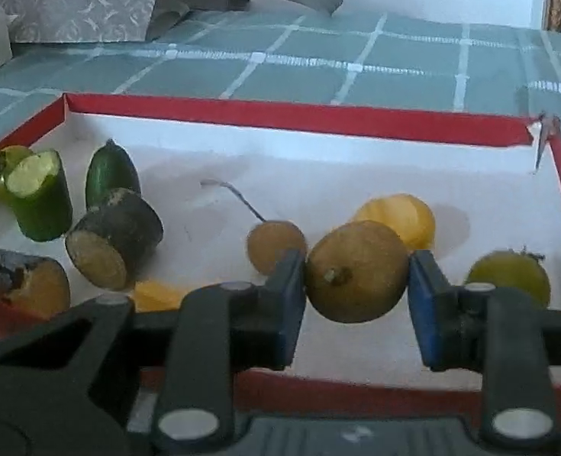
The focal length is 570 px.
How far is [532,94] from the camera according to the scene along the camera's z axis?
0.412 metres

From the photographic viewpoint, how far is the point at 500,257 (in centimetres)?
21.1

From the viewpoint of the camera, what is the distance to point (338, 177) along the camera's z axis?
32.4cm

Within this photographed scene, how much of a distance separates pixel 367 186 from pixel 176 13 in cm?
39.1

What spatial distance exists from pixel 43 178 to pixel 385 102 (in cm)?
25.6

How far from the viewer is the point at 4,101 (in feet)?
1.491

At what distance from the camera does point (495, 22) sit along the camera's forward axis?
71.7 cm

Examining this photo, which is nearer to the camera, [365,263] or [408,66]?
[365,263]

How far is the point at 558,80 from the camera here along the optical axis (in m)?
0.437

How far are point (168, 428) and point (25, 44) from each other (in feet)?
2.081

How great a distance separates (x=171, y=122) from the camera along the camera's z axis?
1.177ft

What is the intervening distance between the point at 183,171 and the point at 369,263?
0.221m

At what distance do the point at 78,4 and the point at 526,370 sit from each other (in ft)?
1.925

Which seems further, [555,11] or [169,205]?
[555,11]

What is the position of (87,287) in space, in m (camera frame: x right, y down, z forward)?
(-0.091, 0.030, 0.258)

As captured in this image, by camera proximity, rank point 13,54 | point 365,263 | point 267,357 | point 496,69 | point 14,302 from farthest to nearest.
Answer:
point 13,54 > point 496,69 > point 14,302 > point 365,263 > point 267,357

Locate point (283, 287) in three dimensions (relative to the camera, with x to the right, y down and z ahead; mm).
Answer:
(0, 12, 116)

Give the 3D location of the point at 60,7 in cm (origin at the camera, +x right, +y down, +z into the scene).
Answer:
(-24.1, -22.2, 54.3)

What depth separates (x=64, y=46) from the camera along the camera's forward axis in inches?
22.39

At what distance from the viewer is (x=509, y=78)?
44.3 cm

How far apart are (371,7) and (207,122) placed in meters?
0.503

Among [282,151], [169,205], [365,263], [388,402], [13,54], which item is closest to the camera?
[365,263]
